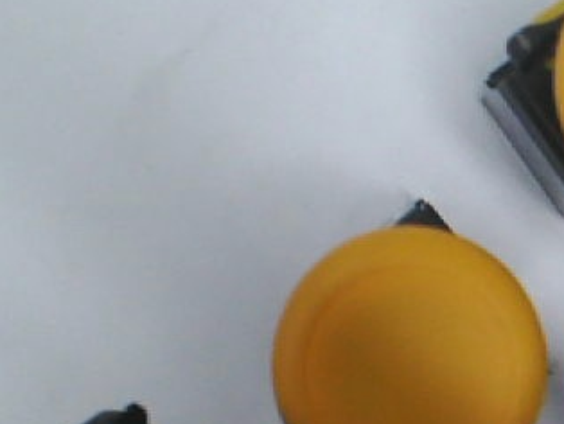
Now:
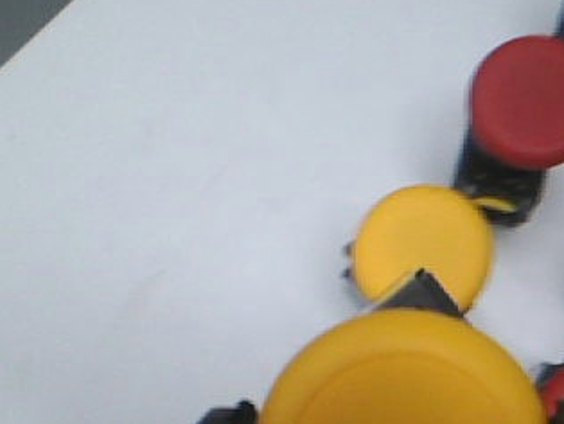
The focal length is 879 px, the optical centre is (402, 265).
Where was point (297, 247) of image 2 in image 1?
[410, 23]
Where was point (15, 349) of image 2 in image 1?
out of view
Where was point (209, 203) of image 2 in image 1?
out of view
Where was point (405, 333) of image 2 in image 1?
moved
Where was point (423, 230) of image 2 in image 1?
out of view
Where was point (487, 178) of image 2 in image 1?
out of view
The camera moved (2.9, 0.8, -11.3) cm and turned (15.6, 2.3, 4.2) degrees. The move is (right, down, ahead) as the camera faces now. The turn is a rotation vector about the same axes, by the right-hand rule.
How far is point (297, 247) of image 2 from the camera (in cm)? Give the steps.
Match in image 1: (410, 23)
Lens distortion: small
Corrected for the turn = (410, 23) rotated by (-15.6, -2.3, -4.2) degrees = (366, 269)
Disparity in x = 366 - 297 = 69 px
Pixels from centre = 366 - 402 = -36 px
Depth = (focal length * move right - pixels from centre * move ahead) / disparity = (879 * 2.9 - (-36) * (-11.3)) / 69 = (2549.1 - 406.8) / 69 = 2142.3 / 69 = 31.0 cm
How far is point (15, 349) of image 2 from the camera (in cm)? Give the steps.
Match in image 1: out of view, so can't triangulate
Estimated depth ≈ 29.8 cm
